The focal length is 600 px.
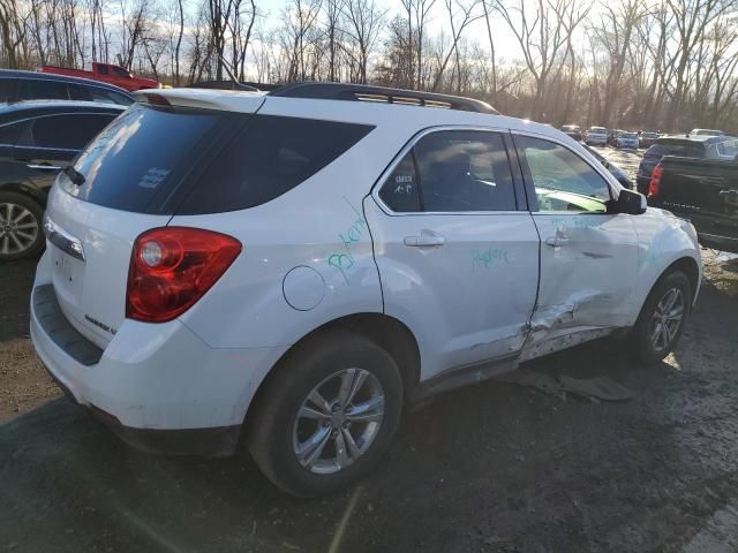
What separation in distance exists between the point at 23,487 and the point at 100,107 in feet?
16.5

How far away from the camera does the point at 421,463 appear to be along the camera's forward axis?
3.12 metres

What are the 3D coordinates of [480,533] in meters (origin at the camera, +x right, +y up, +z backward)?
(0.49, -1.13, -2.63)

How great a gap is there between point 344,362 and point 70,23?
54.6 meters

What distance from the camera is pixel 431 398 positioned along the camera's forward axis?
317 centimetres

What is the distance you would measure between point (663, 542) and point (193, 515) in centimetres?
208

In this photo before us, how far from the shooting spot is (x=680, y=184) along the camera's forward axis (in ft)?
23.9

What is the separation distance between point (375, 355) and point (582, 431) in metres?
1.62

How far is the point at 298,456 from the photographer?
103 inches

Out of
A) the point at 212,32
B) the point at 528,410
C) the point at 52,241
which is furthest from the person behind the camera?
the point at 212,32

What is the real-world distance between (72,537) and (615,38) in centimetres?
7990

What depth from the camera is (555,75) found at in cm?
6962

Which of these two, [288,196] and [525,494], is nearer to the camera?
[288,196]

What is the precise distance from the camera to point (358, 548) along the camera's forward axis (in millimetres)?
2488

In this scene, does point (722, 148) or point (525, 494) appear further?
point (722, 148)

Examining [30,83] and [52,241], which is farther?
[30,83]

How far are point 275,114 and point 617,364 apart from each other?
338 centimetres

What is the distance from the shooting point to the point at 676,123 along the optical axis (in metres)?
69.5

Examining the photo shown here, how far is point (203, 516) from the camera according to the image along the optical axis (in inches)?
103

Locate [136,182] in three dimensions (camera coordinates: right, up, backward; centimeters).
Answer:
(-95, 38, -246)

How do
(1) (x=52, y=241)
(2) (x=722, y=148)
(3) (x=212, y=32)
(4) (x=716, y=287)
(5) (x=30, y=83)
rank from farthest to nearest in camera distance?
(3) (x=212, y=32), (2) (x=722, y=148), (5) (x=30, y=83), (4) (x=716, y=287), (1) (x=52, y=241)

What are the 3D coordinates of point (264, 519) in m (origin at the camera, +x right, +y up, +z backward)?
(-0.46, -1.06, -2.63)

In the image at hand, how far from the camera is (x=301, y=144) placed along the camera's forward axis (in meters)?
2.60
